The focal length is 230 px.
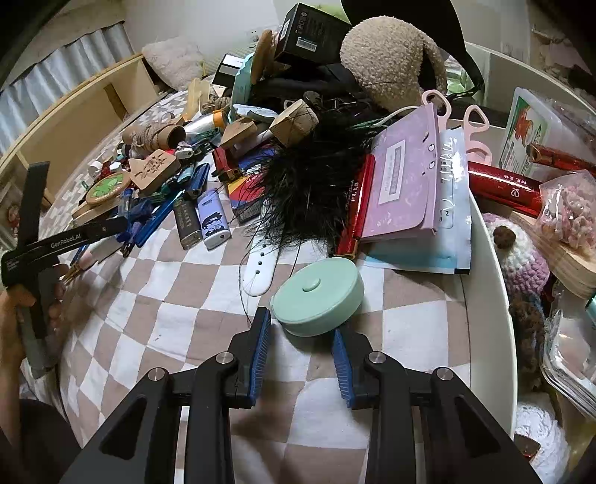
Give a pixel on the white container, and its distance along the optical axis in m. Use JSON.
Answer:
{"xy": [492, 268], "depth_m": 0.076}

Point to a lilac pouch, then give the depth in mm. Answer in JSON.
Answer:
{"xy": [404, 182], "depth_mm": 119}

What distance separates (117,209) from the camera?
27.4cm

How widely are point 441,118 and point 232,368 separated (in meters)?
0.221

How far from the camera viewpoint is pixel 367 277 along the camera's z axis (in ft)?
0.434

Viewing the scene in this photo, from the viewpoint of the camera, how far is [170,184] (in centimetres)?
22.9

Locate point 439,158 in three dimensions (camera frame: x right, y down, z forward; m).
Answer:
(0.077, -0.054, 0.102)

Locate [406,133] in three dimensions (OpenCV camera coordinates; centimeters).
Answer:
(7.2, -8.3, 12.7)

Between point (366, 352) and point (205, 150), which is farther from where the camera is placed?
point (205, 150)

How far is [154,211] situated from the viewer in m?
0.234

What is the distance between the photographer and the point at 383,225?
4.90 inches

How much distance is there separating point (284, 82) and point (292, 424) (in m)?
0.334

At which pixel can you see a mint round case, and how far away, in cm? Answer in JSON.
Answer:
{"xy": [319, 298], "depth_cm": 10.7}

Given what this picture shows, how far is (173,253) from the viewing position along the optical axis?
7.28 inches

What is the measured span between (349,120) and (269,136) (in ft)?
0.308

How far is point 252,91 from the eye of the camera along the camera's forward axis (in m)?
0.280

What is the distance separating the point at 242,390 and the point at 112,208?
1.233 feet

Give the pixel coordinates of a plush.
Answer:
(387, 63)

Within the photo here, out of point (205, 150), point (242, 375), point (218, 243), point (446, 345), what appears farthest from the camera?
point (205, 150)

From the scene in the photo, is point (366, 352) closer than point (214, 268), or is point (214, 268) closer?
point (366, 352)

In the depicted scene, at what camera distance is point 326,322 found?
0.099m
